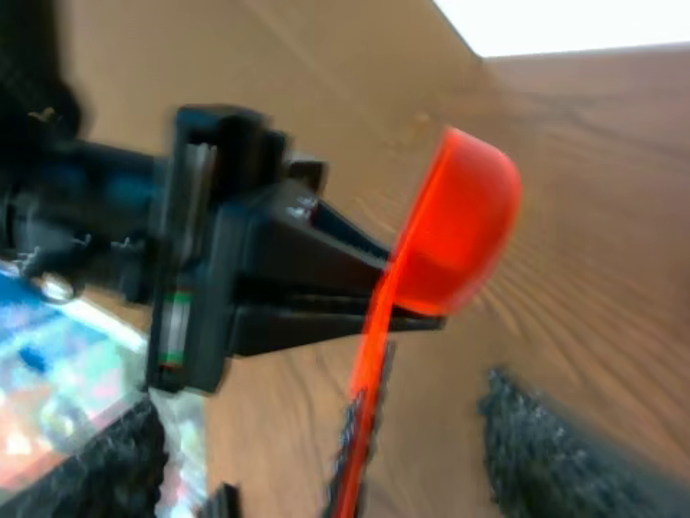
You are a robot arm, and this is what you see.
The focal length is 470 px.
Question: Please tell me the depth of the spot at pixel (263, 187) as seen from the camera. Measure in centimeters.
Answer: Approximately 16.7 cm

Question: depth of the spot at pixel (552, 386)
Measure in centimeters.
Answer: Approximately 38.5 cm

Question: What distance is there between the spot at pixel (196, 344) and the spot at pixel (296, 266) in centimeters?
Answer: Approximately 4.2 cm

